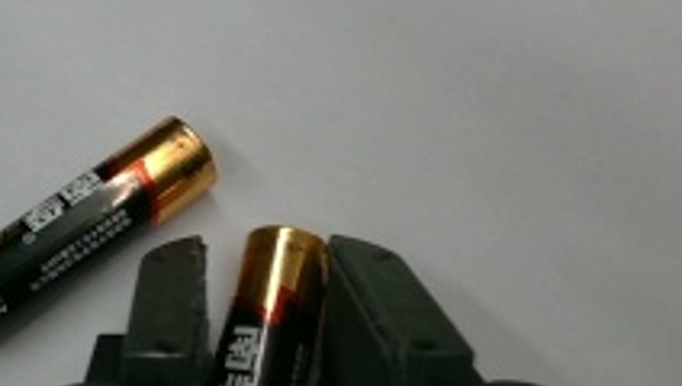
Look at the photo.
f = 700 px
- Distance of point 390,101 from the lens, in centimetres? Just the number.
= 13.8
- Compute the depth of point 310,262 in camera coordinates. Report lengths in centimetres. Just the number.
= 9.4
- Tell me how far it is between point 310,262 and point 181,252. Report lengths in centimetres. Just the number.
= 1.7
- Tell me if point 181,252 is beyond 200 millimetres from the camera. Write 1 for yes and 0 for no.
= 0
